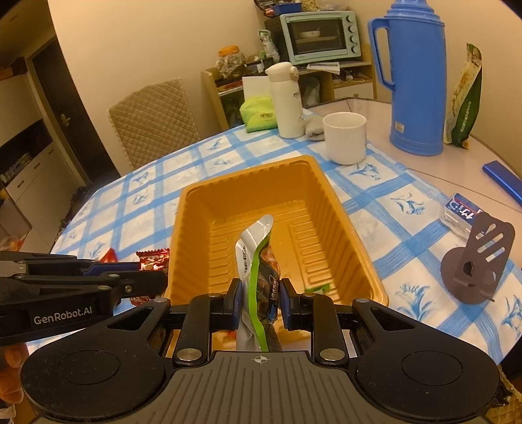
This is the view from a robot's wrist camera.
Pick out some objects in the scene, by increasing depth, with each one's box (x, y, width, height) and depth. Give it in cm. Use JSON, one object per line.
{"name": "small clear plastic box", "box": [440, 193, 42, 47], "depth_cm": 25.8}
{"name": "orange plastic tray", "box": [166, 156, 222, 149], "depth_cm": 32.6}
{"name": "blue thermos jug", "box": [368, 0, 79, 156], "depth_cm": 33.6}
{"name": "white mug", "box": [323, 112, 43, 53], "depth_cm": 38.7}
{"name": "white thermos bottle", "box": [266, 62, 39, 76], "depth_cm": 46.7}
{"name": "green snack bag", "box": [239, 97, 38, 35], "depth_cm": 61.4}

